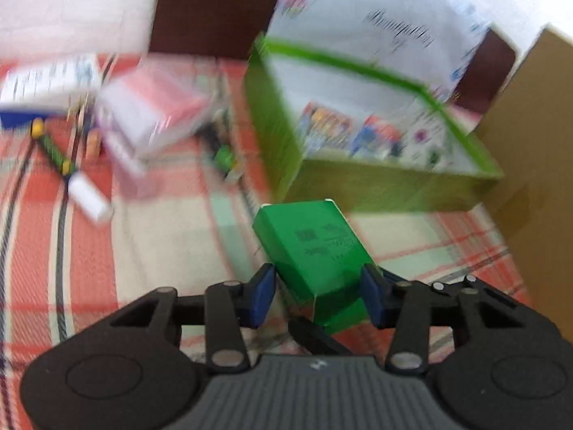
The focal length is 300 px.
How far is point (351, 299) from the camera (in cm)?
14.5
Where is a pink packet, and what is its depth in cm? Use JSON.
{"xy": [158, 113], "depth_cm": 21.2}
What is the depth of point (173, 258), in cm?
17.5
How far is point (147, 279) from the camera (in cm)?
15.8
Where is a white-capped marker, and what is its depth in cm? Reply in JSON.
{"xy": [87, 195], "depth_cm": 16.0}
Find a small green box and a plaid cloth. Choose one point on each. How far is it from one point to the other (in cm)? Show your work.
Small green box: pixel (321, 247), depth ≈ 14.9 cm
Plaid cloth: pixel (61, 223), depth ≈ 15.1 cm
Difference in the image plane ≈ 17.6 cm
Depth difference = 15.1 - 14.9 = 0.2 cm
Straight-line distance = √(difference in the image plane² + depth difference²) = √(17.6² + 0.2²) = 17.6 cm
